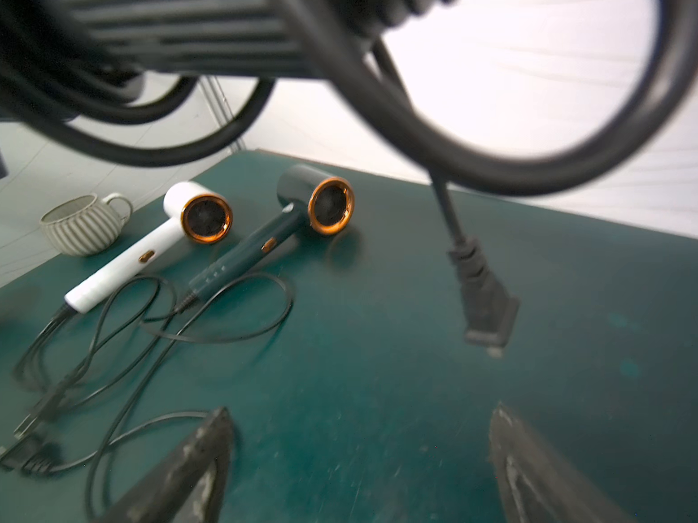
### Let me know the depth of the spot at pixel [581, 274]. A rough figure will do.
31 centimeters

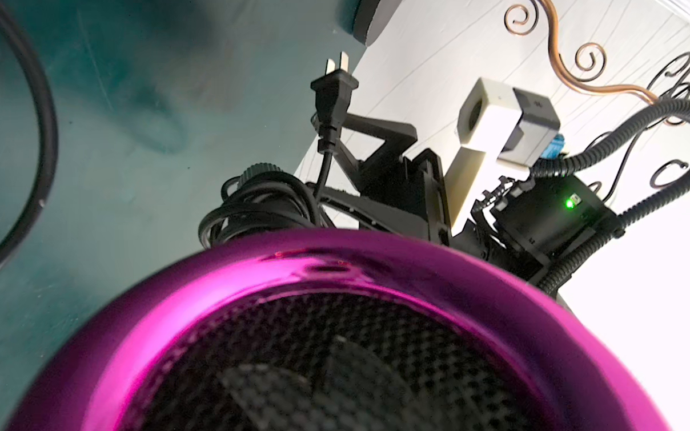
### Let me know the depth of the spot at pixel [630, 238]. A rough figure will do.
65 centimeters

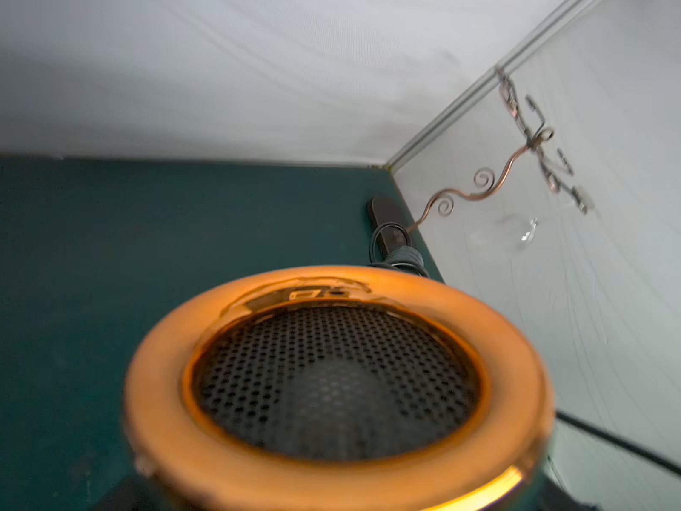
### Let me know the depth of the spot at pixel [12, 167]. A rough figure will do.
29 centimeters

